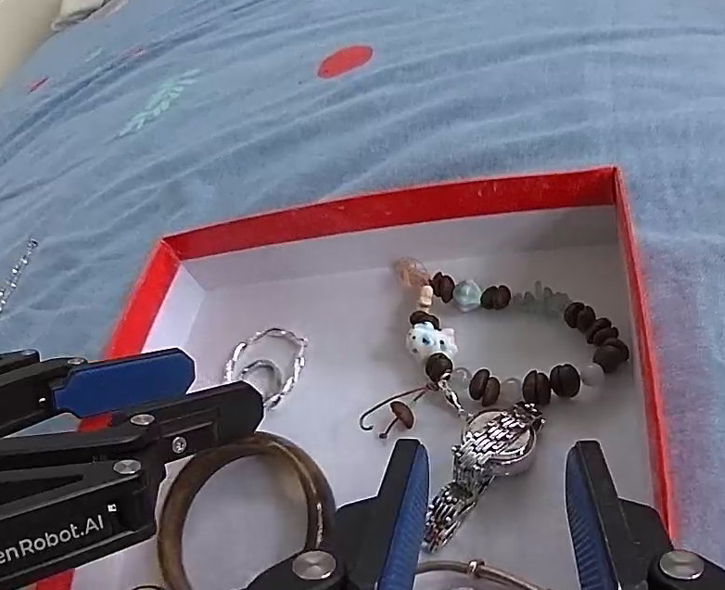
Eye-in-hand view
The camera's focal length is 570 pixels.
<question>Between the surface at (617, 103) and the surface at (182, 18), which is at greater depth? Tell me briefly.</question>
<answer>It's the surface at (182, 18).</answer>
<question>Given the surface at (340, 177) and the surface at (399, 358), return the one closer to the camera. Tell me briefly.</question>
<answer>Looks like the surface at (399, 358).</answer>
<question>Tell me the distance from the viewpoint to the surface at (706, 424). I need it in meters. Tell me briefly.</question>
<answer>It's roughly 0.148 m from the lens.</answer>
